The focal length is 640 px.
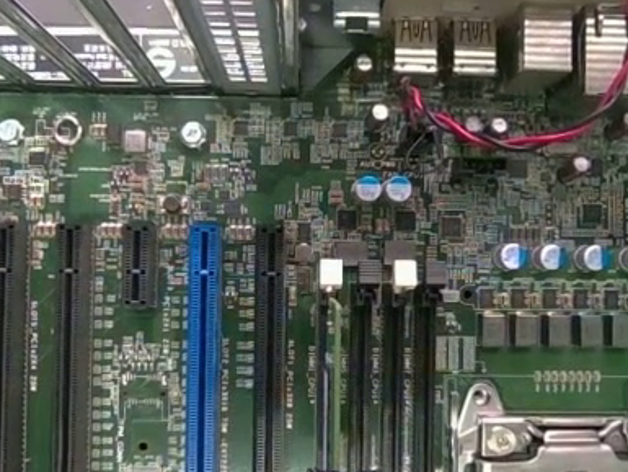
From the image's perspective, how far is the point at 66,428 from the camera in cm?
20.0

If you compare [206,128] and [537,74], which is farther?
[206,128]

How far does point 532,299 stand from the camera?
0.687ft

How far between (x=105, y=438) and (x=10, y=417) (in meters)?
0.03

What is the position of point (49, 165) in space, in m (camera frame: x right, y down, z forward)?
(-0.086, -0.023, 0.209)

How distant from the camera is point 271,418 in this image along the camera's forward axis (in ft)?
0.67

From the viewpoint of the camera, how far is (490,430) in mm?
203

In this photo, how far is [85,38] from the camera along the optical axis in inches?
6.49

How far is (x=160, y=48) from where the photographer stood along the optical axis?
0.17 meters

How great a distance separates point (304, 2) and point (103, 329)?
0.390 ft

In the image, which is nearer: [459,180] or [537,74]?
[537,74]

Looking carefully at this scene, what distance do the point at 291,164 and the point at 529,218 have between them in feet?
0.26

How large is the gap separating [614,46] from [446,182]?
0.06 meters

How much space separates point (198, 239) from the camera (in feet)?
0.66

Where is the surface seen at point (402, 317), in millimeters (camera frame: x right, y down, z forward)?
(28, 26, 206)

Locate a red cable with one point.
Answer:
(558, 141)

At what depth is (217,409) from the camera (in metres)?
0.20
